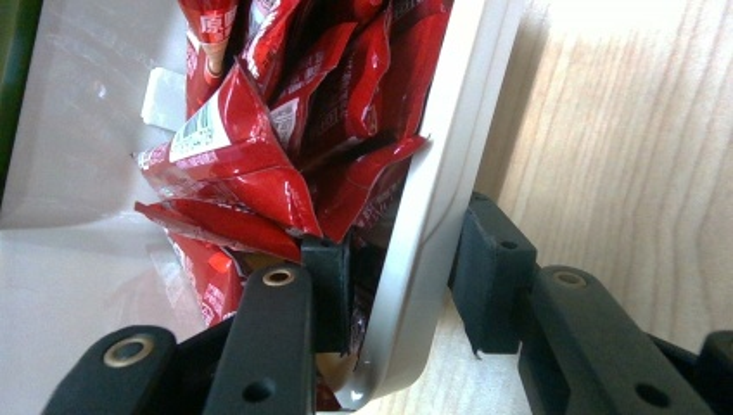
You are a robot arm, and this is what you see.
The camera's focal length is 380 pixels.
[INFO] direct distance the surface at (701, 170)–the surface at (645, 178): 1.1 cm
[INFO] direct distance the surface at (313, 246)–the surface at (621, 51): 9.9 cm
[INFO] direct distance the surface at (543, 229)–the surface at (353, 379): 7.1 cm
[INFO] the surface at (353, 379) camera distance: 8.2 cm
